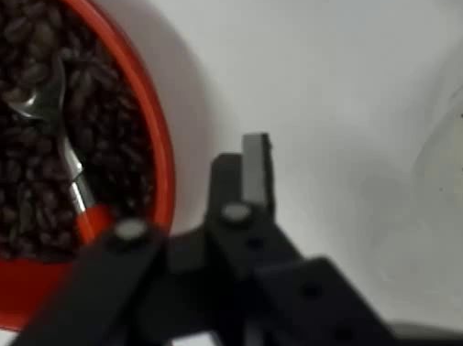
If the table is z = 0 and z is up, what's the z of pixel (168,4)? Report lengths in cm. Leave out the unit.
0.0
